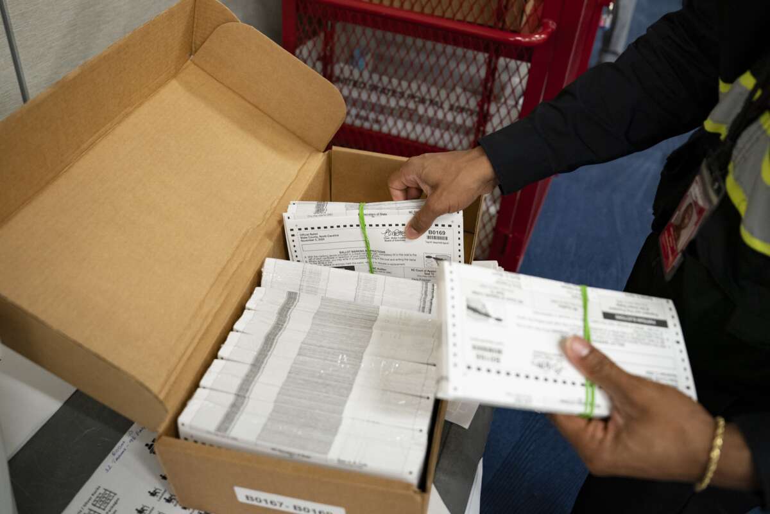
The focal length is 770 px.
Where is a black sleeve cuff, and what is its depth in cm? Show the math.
Location: (517, 155)
Edges: (500, 130), (534, 182)
Size in pixels = sqrt((534 - 500)^2 + (182 - 130)^2) = 62 px
Actual size ≈ 6.9 cm
Depth = focal length * actual size / size in pixels = 770 * 6.9 / 62 = 85.7 cm
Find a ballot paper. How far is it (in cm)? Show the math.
Location: (321, 383)
Edges: (201, 381), (434, 385)
Size in pixels = sqrt((434 - 201)^2 + (385 - 381)^2) = 233 px
Actual size ≈ 22.0 cm
Depth = focal length * actual size / size in pixels = 770 * 22.0 / 233 = 72.7 cm
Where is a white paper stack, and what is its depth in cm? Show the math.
Location: (532, 332)
Edges: (443, 332), (685, 351)
Size in pixels = sqrt((685 - 443)^2 + (351 - 332)^2) = 243 px
Actual size ≈ 21.2 cm
Depth = focal length * actual size / size in pixels = 770 * 21.2 / 243 = 67.2 cm
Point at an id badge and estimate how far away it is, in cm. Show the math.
Location: (690, 217)
Edges: (663, 273), (715, 171)
Size in pixels = sqrt((715 - 663)^2 + (273 - 171)^2) = 114 px
Actual size ≈ 10.8 cm
Depth = focal length * actual size / size in pixels = 770 * 10.8 / 114 = 72.9 cm
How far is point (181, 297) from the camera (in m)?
0.779
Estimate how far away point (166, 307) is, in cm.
76.1
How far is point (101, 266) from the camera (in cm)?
75.2
